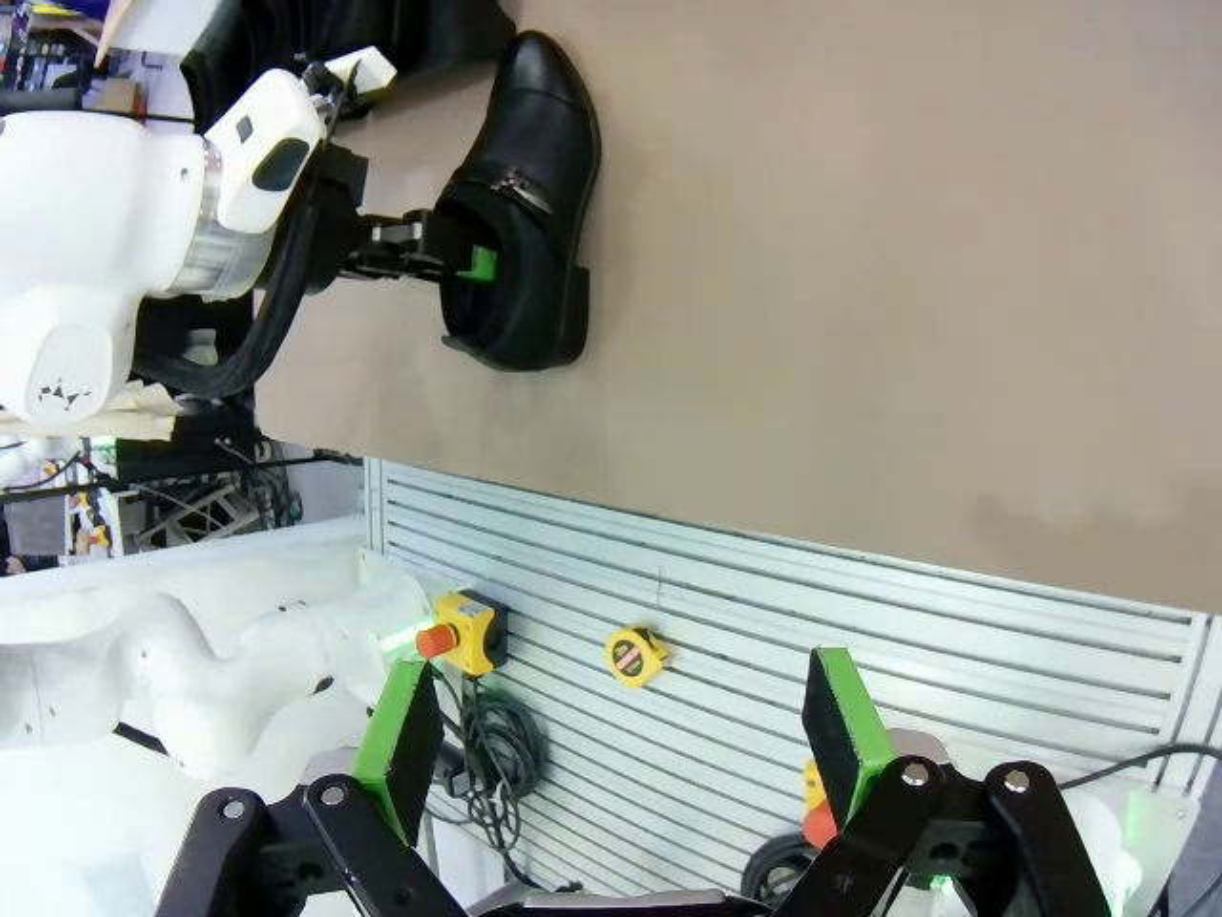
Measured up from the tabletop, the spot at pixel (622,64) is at 0.0 centimetres.
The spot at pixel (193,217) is 28.9 centimetres above the tabletop.
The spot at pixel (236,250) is 26.0 centimetres above the tabletop.
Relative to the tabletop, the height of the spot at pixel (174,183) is 30.1 centimetres.
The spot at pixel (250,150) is 26.5 centimetres above the tabletop.
